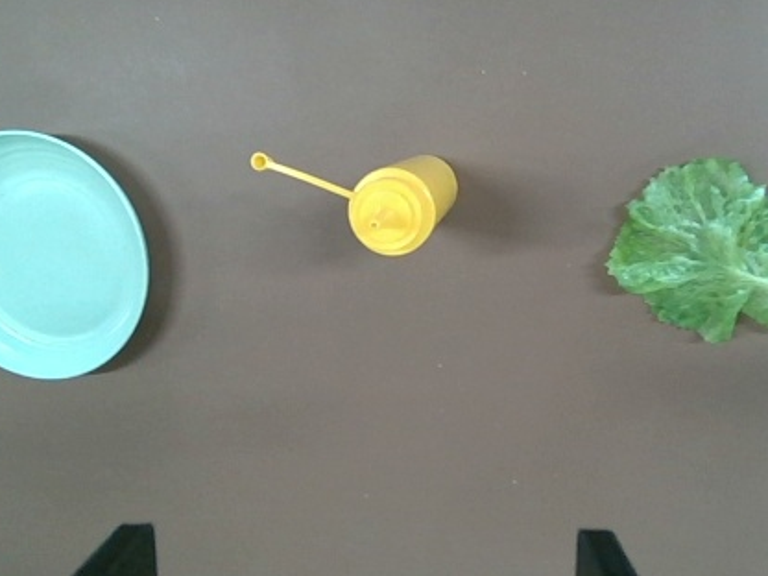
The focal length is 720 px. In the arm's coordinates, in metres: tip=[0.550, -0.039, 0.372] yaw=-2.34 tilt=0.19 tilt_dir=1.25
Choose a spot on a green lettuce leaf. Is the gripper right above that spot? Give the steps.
Green lettuce leaf: pixel (696, 250)
Going straight down, the gripper lands at: (485, 267)
Gap right in the picture ≈ 0.145 m
Gap up in the picture ≈ 0.016 m
Picture right, in the arm's axes = (cos(yaw), sin(yaw)) = (cos(-2.34), sin(-2.34)) = (-0.696, -0.718)
Picture up, in the arm's axes = (-sin(yaw), cos(yaw)) = (0.718, -0.696)
Move = gap right · picture right + gap up · picture up = 0.145 · (-0.696, -0.718) + 0.016 · (0.718, -0.696) = (-0.089, -0.115) m
New position = tip + move = (0.550, -0.039) + (-0.089, -0.115) = (0.461, -0.154) m
Distance to move = √((-0.089)² + (-0.115)²) = 0.145 m
Lined up (within 0.02 m)? 0.145 ≥ 0.02, so no
